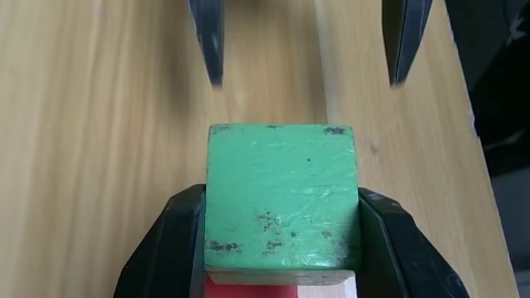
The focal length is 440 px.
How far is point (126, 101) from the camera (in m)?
0.259
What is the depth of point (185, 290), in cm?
7.9
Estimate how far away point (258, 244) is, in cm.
10.6
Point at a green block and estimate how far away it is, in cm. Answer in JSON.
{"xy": [281, 182], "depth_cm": 11.1}
